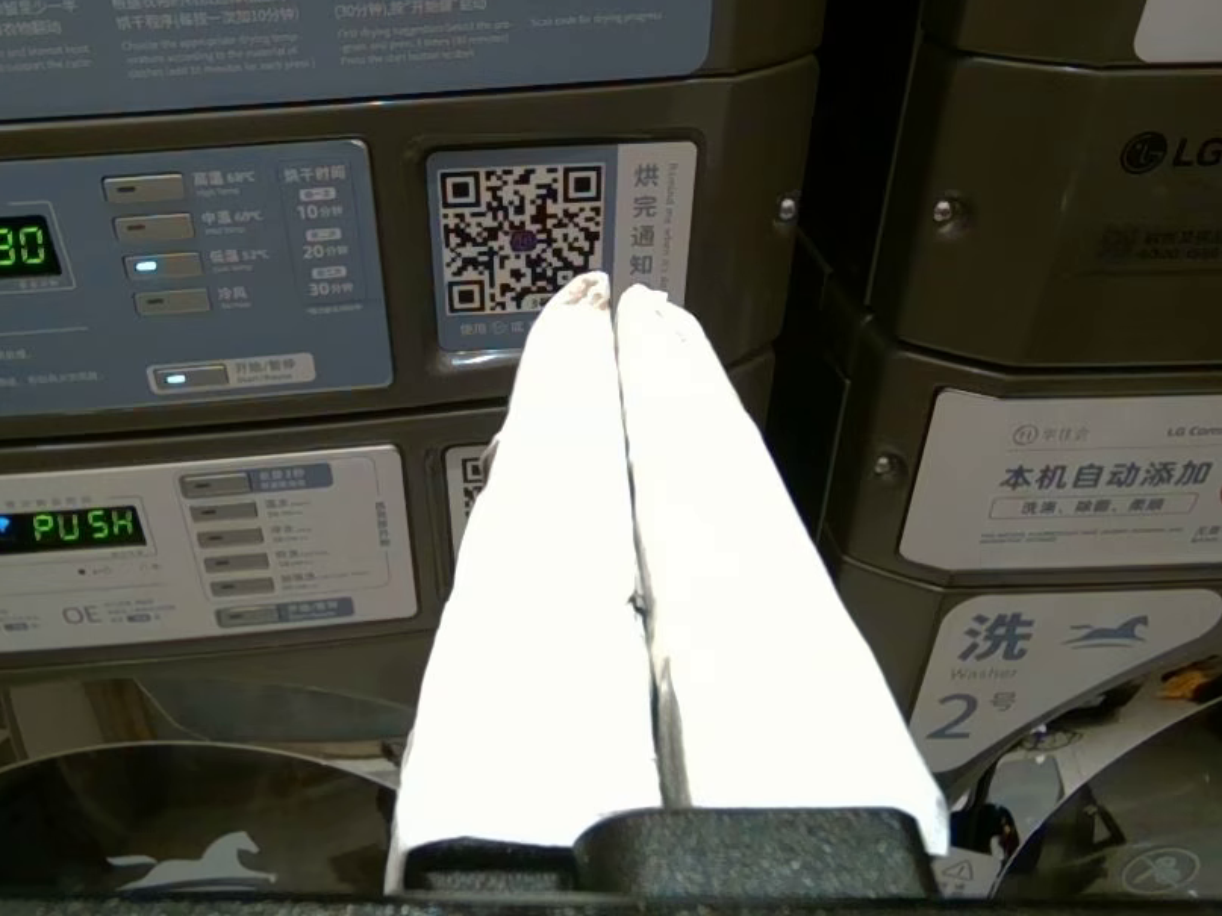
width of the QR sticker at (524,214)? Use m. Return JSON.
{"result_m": 0.062}
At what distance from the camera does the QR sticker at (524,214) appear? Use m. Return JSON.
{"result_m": 0.377}
